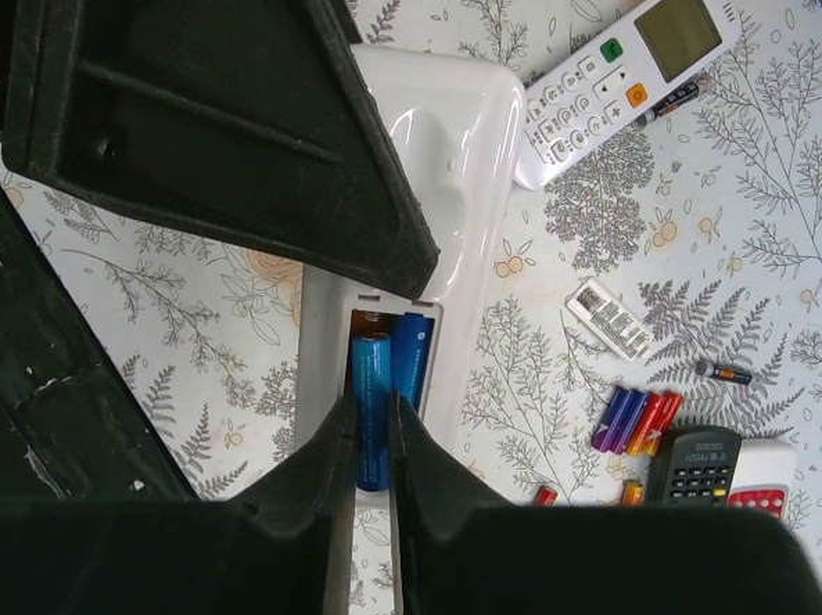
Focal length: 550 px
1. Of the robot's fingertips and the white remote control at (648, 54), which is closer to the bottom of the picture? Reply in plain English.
The robot's fingertips are nearer the bottom of the picture than the white remote control at (648, 54).
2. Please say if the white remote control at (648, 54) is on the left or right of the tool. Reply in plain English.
Should be right.
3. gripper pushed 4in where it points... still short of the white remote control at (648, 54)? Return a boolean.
true
